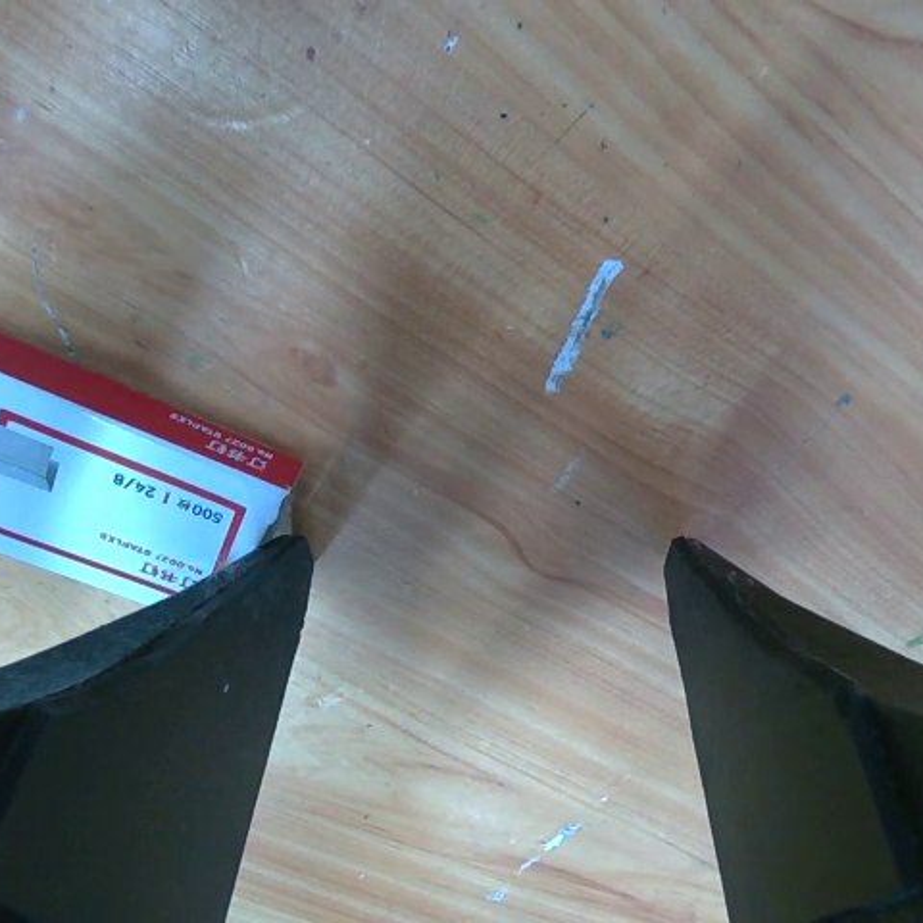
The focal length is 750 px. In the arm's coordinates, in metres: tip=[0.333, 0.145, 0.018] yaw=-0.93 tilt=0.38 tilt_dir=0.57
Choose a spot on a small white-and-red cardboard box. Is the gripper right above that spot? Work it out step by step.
Small white-and-red cardboard box: at (43, 462)
Spot straight below the gripper: (485, 544)
Gap right in the picture: about -0.075 m
Gap up in the picture: about 0.027 m
Picture right, in the arm's axes = (cos(yaw), sin(yaw)) = (cos(-0.93), sin(-0.93)) = (0.598, -0.802)
Picture up, in the arm's axes = (-sin(yaw), cos(yaw)) = (0.802, 0.598)
Move = gap right * picture right + gap up * picture up = -0.075 * (0.598, -0.802) + 0.027 * (0.802, 0.598) = (-0.023, 0.076) m
Goal = tip + move = (0.333, 0.145) + (-0.023, 0.076) = (0.310, 0.221) m
Length of the move = sqrt((-0.023)^2 + 0.076^2) = 0.079 m
Lined up (within 0.02 m)? 0.079 >= 0.02, so no
